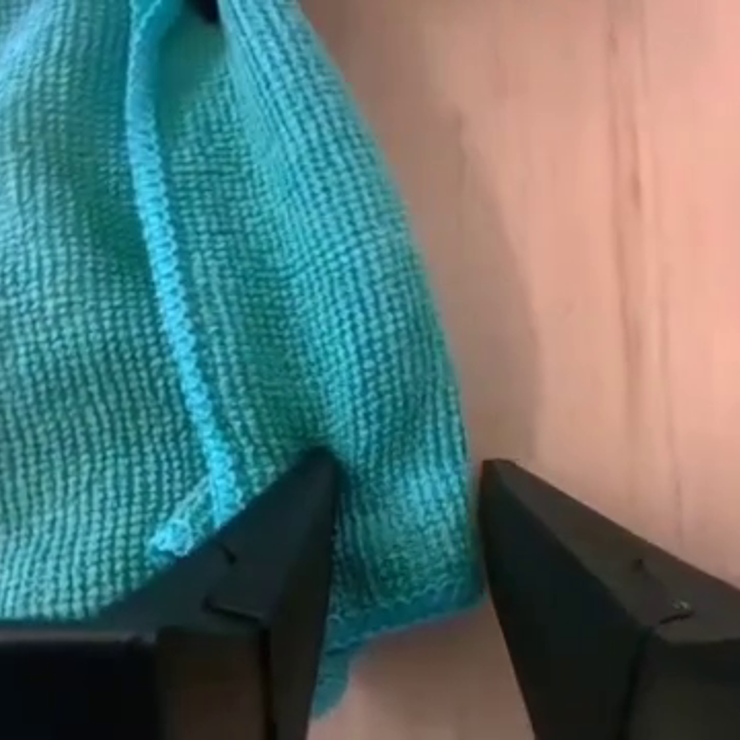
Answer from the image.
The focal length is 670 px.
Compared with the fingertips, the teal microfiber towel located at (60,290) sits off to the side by 2.2 in left.
